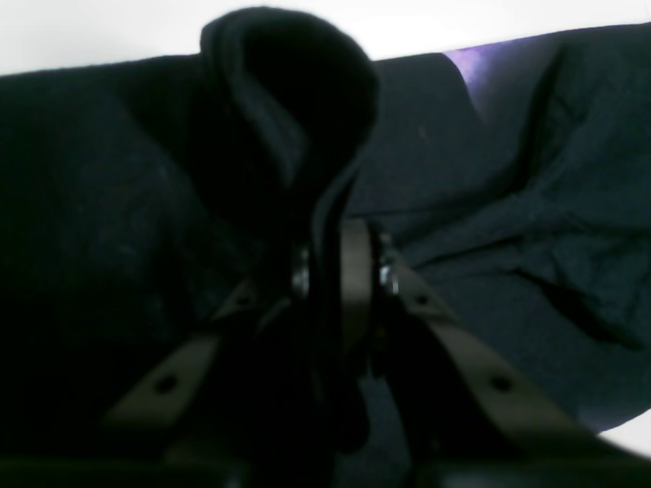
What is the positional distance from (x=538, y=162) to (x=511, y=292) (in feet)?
0.212

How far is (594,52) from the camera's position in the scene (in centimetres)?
18.3

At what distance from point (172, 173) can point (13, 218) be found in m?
0.050

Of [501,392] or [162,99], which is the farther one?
[162,99]

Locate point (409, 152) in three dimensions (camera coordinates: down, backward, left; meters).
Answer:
(-0.039, -0.157, -0.036)

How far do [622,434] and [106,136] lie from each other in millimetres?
276

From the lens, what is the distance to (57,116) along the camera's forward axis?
12.8 cm

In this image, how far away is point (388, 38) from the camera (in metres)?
0.166

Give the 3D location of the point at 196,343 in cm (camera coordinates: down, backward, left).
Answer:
(2.0, -7.2, 2.5)

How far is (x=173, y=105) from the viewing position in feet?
0.421

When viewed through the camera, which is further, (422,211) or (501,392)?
(422,211)

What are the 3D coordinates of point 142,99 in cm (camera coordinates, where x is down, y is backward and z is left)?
(-5.0, -12.9, 6.3)

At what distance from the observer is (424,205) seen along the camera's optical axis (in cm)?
14.8

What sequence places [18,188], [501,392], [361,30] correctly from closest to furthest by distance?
[501,392] < [18,188] < [361,30]

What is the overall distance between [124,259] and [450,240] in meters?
0.116

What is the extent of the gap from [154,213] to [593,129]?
8.02 inches

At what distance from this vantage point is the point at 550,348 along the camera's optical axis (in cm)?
15.8

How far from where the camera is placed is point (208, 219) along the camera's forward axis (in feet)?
0.425

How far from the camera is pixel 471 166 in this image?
0.547 feet

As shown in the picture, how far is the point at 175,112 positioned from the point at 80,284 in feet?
0.212

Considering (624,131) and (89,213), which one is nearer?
(89,213)

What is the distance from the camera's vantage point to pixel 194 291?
0.415ft

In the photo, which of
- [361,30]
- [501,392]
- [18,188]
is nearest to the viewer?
[501,392]
